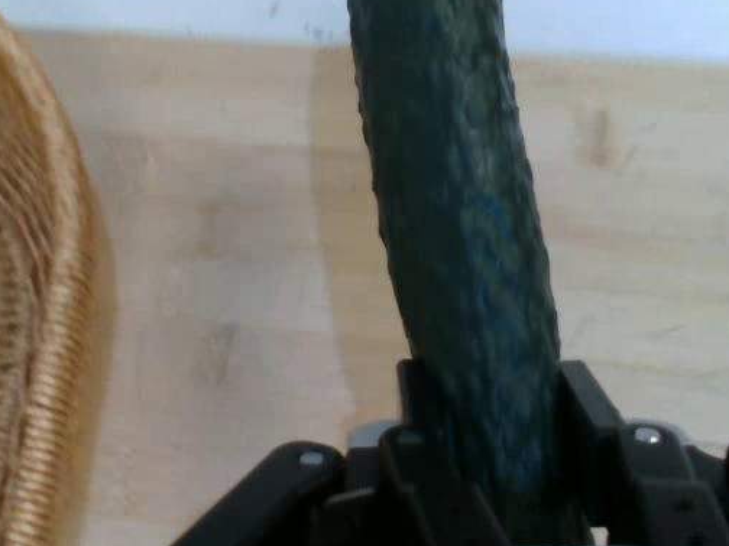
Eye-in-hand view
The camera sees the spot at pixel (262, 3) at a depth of 372 millimetres.
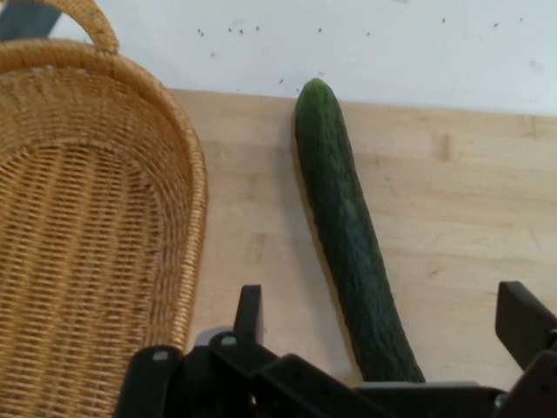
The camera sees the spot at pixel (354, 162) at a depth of 383 millimetres.
